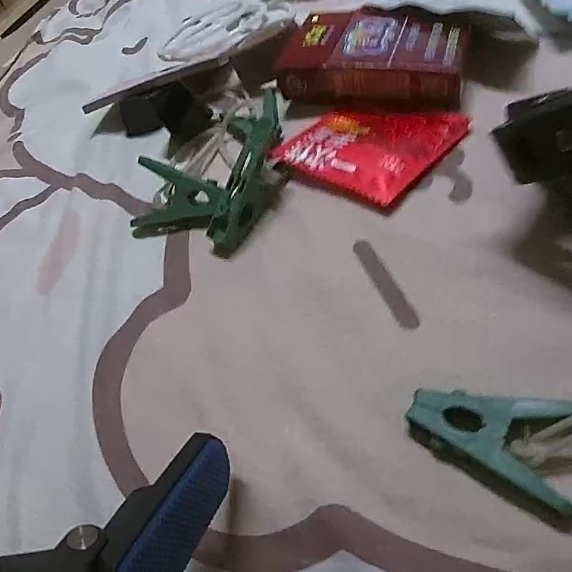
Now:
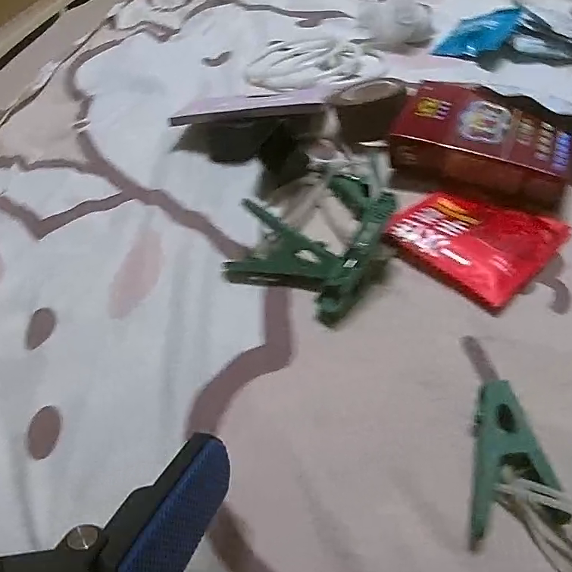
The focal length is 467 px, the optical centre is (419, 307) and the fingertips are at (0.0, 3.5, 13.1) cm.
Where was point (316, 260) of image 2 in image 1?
[207, 198]
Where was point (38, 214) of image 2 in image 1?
out of view
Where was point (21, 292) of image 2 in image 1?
out of view
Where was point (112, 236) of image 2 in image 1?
[41, 225]
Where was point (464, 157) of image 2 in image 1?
[350, 73]
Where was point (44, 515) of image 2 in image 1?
out of view
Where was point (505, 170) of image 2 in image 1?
[393, 77]
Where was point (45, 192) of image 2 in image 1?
out of view
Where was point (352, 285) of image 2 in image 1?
[238, 212]
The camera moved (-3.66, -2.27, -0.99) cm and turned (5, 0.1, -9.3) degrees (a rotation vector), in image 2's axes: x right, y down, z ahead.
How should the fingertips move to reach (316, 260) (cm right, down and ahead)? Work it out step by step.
Same point in image 1: (207, 198)
Lens distortion: too large to triangulate
Estimated depth ≈ 18.6 cm
Right of the camera = (x - centre x) · depth / focal length = (316 - 419) · 18.6 / 467 = -4.1 cm
Down from the camera = (y - centre y) · depth / focal length = (260 - 307) · 18.6 / 467 = -1.9 cm
Offset = (right, down, depth) - fingertips = (-4.1, -1.9, 18.6) - (0.0, 3.5, 13.1) = (-4.1, -5.4, 5.5) cm
Between the fingers? no
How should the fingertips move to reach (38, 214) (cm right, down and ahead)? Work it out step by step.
Same point in image 1: out of view, so can't triangulate
Estimated depth ≈ 20.4 cm
Right of the camera ≈ -22.6 cm
Down from the camera ≈ -5.5 cm
Offset = (right, down, depth) - fingertips = (-22.6, -5.5, 20.4) - (0.0, 3.5, 13.1) = (-22.6, -9.0, 7.3) cm
Between the fingers? no
